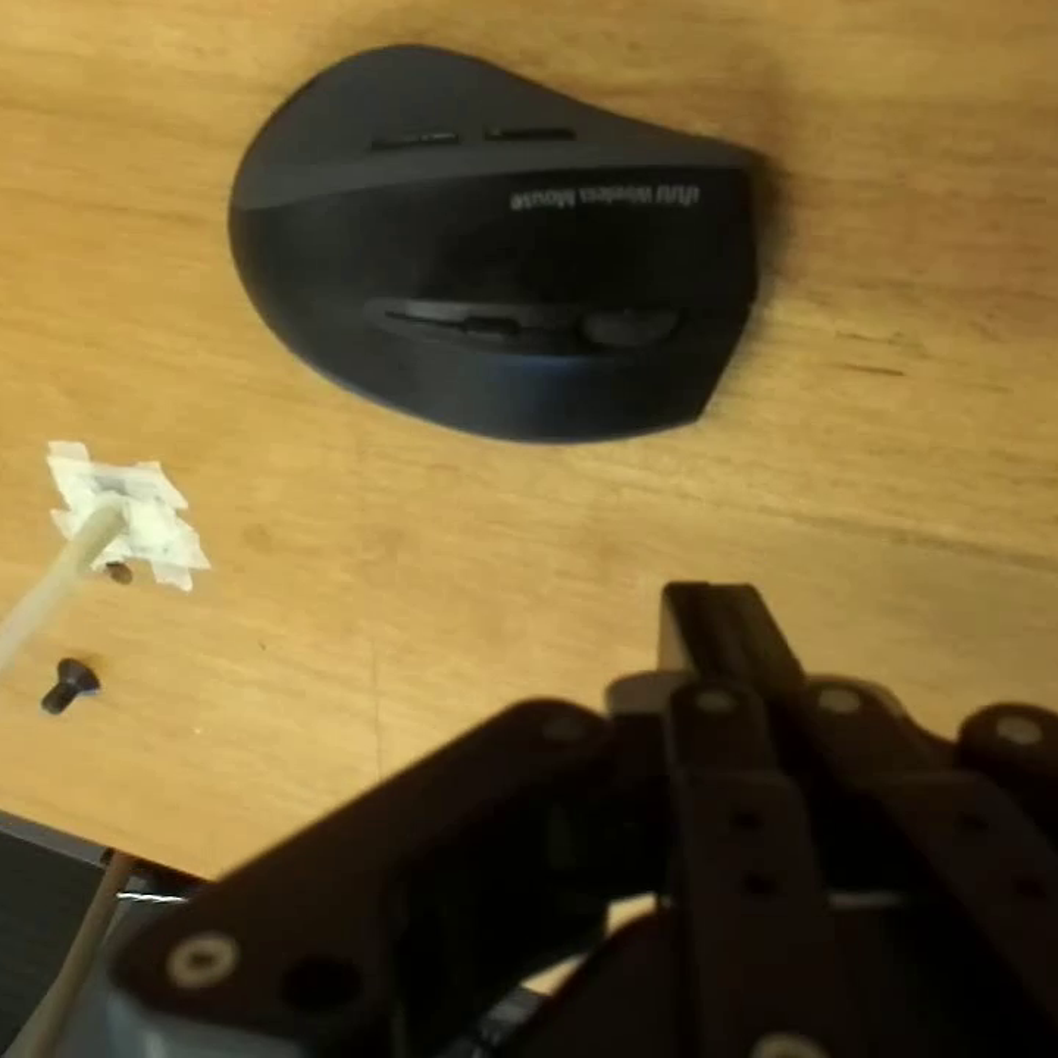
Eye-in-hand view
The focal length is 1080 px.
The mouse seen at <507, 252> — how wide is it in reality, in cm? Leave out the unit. 6.1
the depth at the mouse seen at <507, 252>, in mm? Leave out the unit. 174
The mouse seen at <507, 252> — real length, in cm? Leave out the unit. 9.5
